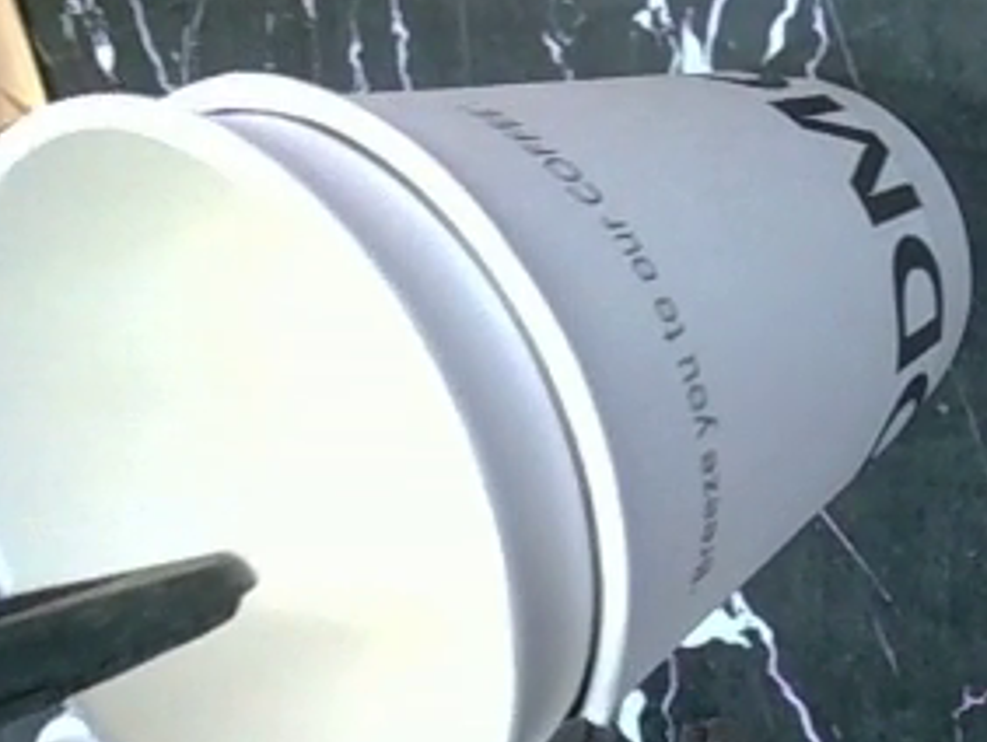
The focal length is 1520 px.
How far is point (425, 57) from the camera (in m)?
0.284
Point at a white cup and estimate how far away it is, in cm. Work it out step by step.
Pixel: (481, 351)
Edge pixels: (219, 79), (671, 645)
Span in the image = √((671 - 219)² + (645 - 79)²) = 724 px
Real span ≈ 7.3 cm
Depth = focal length × real span / span in the image = 1520 × 7.3 / 724 = 15.3 cm
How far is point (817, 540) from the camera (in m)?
0.275
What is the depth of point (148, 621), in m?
0.148
